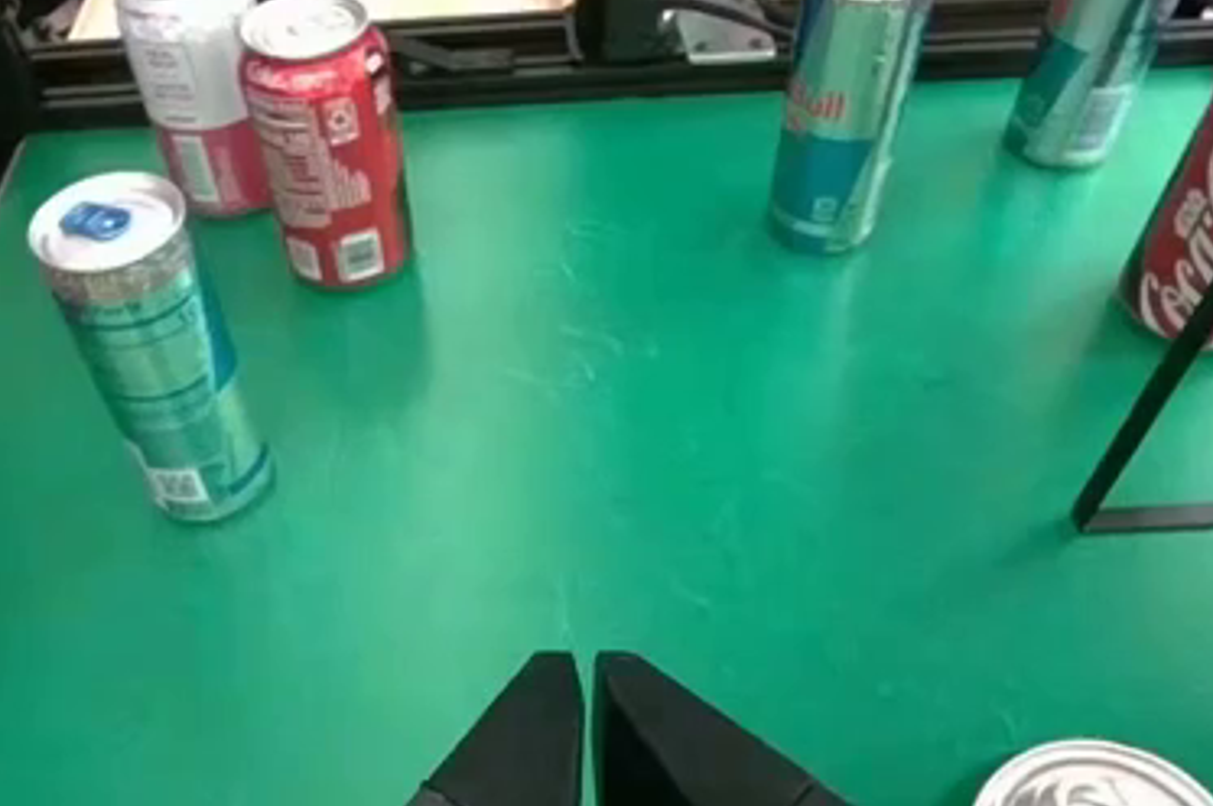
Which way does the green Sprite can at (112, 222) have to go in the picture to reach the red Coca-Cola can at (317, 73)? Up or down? Up.
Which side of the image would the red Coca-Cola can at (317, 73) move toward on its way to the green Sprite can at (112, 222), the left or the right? Left.
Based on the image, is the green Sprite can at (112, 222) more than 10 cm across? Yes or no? No.
